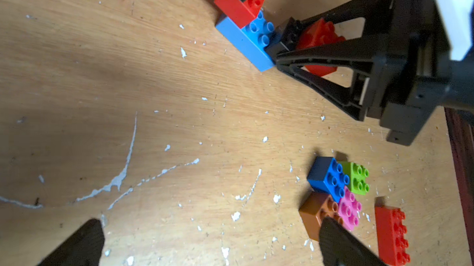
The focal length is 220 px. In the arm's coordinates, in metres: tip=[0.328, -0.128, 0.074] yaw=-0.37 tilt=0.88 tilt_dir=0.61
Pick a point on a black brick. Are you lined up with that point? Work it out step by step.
Black brick: pixel (289, 35)
Where the gripper would land, going straight down: (150, 202)
Error right in the image ≈ 0.103 m
Error up in the image ≈ 0.126 m
Image right, in the arm's axes = (cos(yaw), sin(yaw)) = (cos(-0.37), sin(-0.37)) = (0.932, -0.362)
Image up, in the arm's axes = (-sin(yaw), cos(yaw)) = (0.362, 0.932)
Move = error right · image right + error up · image up = 0.103 · (0.932, -0.362) + 0.126 · (0.362, 0.932) = (0.142, 0.080) m
Goal = tip + move = (0.328, -0.128) + (0.142, 0.080) = (0.470, -0.048) m
Length of the move = √(0.142² + 0.080²) = 0.163 m
Lined up (within 0.02 m)? 0.163 ≥ 0.02, so no
